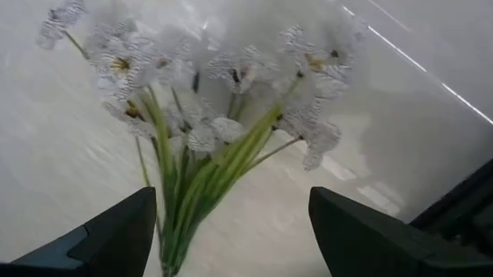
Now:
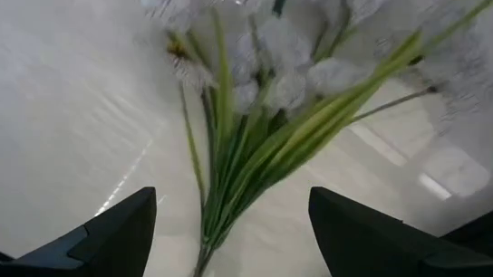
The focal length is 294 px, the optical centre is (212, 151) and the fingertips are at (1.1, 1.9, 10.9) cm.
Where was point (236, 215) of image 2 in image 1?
[187, 241]
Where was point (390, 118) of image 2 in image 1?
[288, 155]
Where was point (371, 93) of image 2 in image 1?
[264, 140]
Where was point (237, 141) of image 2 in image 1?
[180, 176]
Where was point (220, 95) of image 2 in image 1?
[160, 143]
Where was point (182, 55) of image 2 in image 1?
[136, 116]
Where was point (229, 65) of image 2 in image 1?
[164, 123]
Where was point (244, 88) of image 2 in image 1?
[175, 138]
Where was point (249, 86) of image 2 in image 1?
[179, 137]
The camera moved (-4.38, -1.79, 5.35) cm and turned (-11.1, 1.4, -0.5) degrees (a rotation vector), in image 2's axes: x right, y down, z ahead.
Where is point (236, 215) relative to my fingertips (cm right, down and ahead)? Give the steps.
Match in image 1: (187, 241)
Lens distortion: small
Without the rotation = (187, 241) rotated by (11.1, -1.4, 0.5) degrees = (180, 181)
Shift in x = 180 - 236 = -56 px
Pixels from centre = 180 - 212 = -32 px
Depth = (focal length × move right - pixels from centre × move ahead) / shift = (294 × (-4.38) - (-32) × 5.35) / (-56) = (-1287.72 - (-171.2)) / (-56) = -1116.52 / (-56) = 19.9 cm
Right of the camera = (x - centre x) × depth / focal length = (236 - 212) × 19.9 / 294 = 1.6 cm
Down from the camera = (y - centre y) × depth / focal length = (215 - 151) × 19.9 / 294 = 4.3 cm
From the fingertips = (right, down, depth) - fingertips = (1.6, 4.3, 19.9) - (1.1, 1.9, 10.9) = (0.5, 2.4, 9.0) cm
Would closing now pinch that exact spot? no
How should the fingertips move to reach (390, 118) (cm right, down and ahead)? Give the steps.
Match in image 1: (288, 155)
Lens distortion: small
Without the rotation = (288, 155) rotated by (11.1, -1.4, 0.5) degrees = (282, 98)
Shift in x = 282 - 390 = -108 px
Pixels from centre = 282 - 212 = 70 px
Depth = (focal length × move right - pixels from centre × move ahead) / shift = (294 × (-4.38) - 70 × 5.35) / (-108) = (-1287.72 - 374.5) / (-108) = -1662.22 / (-108) = 15.4 cm
Right of the camera = (x - centre x) × depth / focal length = (390 - 212) × 15.4 / 294 = 9.3 cm
Down from the camera = (y - centre y) × depth / focal length = (118 - 151) × 15.4 / 294 = -1.7 cm
From the fingertips = (right, down, depth) - fingertips = (9.3, -1.7, 15.4) - (1.1, 1.9, 10.9) = (8.2, -3.6, 4.5) cm
Would closing now pinch that exact spot? no
